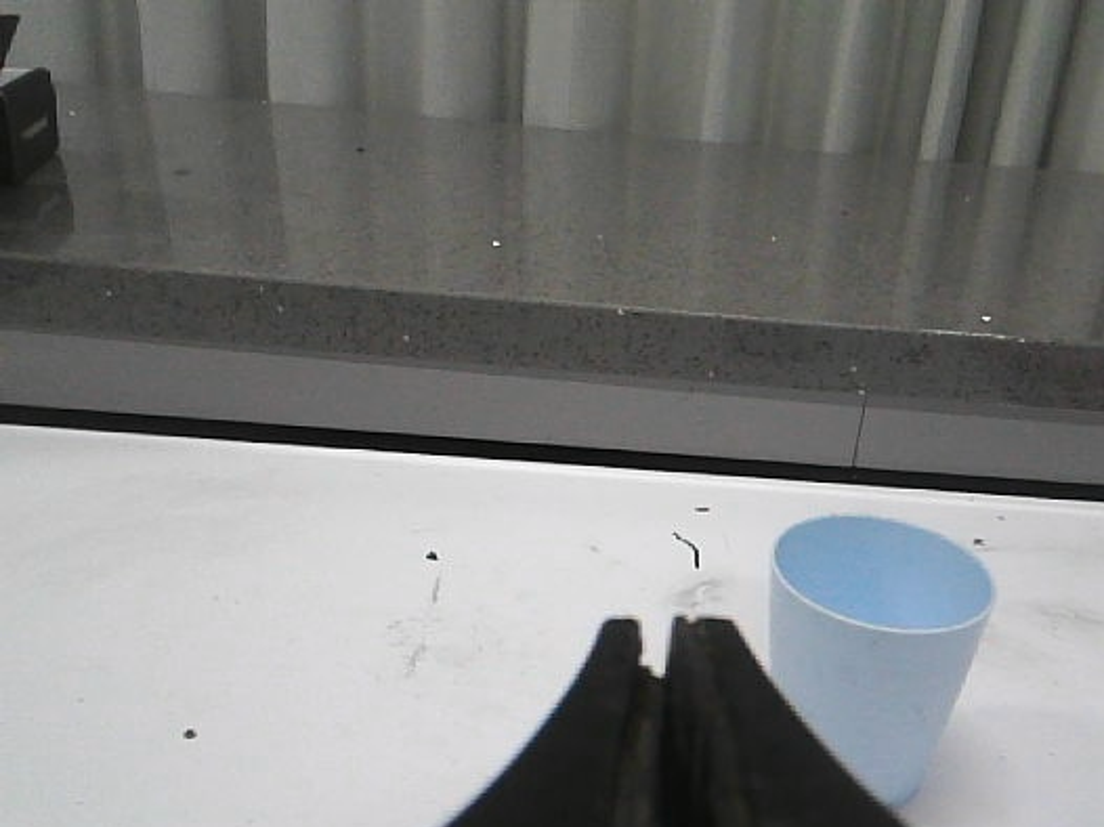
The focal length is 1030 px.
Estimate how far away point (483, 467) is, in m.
0.58
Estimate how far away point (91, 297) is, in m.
0.56
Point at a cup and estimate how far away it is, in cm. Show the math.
Position in the image: (880, 649)
Opposite edges: (771, 609), (960, 689)
Size in the image = √((960 - 771)² + (689 - 609)²) = 205 px
Real size ≈ 6.7 cm
Distance = focal length · real size / size in the image = 1030 · 6.7 / 205 = 33.7 cm
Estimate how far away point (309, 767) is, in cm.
36.0
